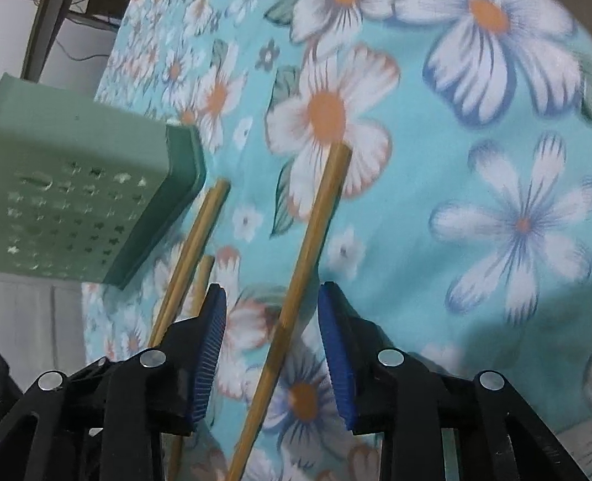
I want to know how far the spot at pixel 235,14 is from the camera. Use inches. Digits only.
7
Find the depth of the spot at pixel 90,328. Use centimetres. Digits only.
39
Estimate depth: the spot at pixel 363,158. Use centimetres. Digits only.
11
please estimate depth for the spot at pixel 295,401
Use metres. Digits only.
0.13
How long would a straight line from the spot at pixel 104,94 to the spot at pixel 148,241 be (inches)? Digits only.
17
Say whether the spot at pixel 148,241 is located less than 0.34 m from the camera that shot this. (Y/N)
Y
